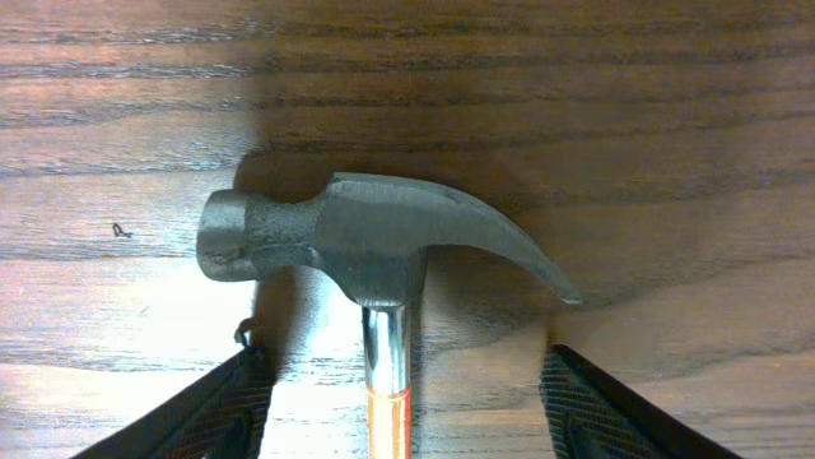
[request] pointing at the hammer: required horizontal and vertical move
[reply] 0.7 cm left, 4.2 cm up.
